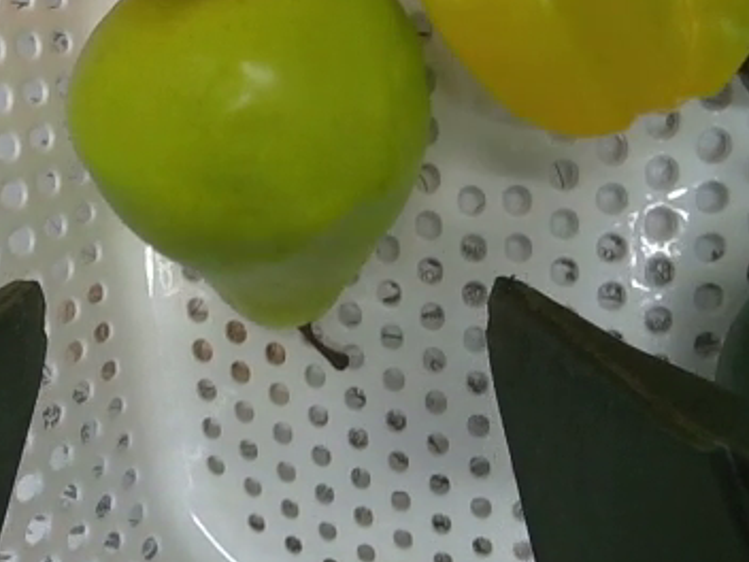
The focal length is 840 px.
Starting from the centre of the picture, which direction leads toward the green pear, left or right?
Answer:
left
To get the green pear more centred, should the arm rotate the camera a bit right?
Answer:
no
